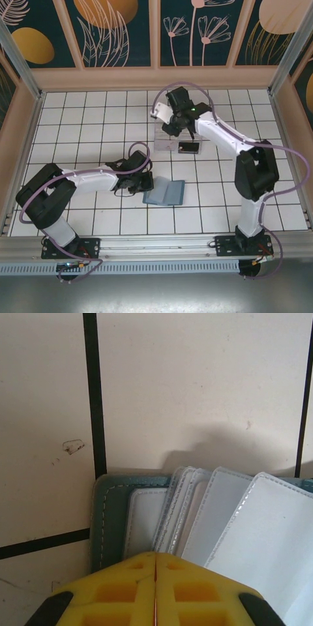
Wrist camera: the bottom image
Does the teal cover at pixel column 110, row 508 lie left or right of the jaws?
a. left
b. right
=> a. left
